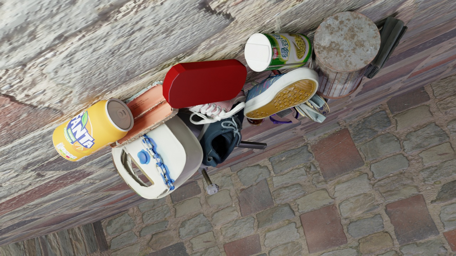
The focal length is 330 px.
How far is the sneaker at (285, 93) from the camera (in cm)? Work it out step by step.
Edge pixels: (244, 108), (318, 79)
Physical size parallel to the image plane: about 18.1 cm
Apparent size = sqrt((318 - 244)^2 + (108 - 79)^2) = 79 px
Distance from the camera = focal length * physical size / apparent size = 330 * 18.1 / 79 = 75.6 cm
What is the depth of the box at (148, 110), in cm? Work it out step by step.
Edge pixels: (110, 146), (174, 108)
Physical size parallel to the image plane: about 15.0 cm
Apparent size = sqrt((174 - 110)^2 + (146 - 108)^2) = 74 px
Distance from the camera = focal length * physical size / apparent size = 330 * 15.0 / 74 = 66.9 cm
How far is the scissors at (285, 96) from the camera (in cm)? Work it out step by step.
Edge pixels: (244, 108), (318, 79)
Physical size parallel to the image plane: about 19.5 cm
Apparent size = sqrt((318 - 244)^2 + (108 - 79)^2) = 79 px
Distance from the camera = focal length * physical size / apparent size = 330 * 19.5 / 79 = 81.5 cm
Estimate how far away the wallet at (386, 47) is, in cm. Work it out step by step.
Edge pixels: (399, 19), (365, 76)
Physical size parallel to the image plane: about 16.2 cm
Apparent size = sqrt((399 - 365)^2 + (76 - 19)^2) = 66 px
Distance from the camera = focal length * physical size / apparent size = 330 * 16.2 / 66 = 81.0 cm
